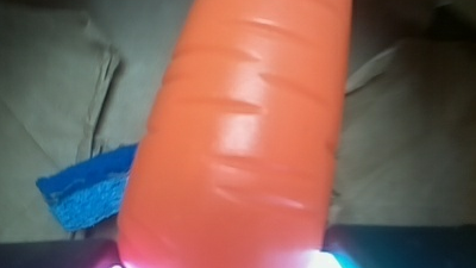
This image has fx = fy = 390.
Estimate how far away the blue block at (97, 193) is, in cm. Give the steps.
Physical span ≈ 2.3 cm
Opposite edges: (85, 161), (108, 218)
Span in the image = sqrt((108 - 85)^2 + (218 - 161)^2) = 61 px
Depth = focal length * physical span / span in the image = 390 * 2.3 / 61 = 14.7 cm
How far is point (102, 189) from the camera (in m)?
0.140
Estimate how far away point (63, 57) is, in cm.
17.2
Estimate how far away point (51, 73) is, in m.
0.172
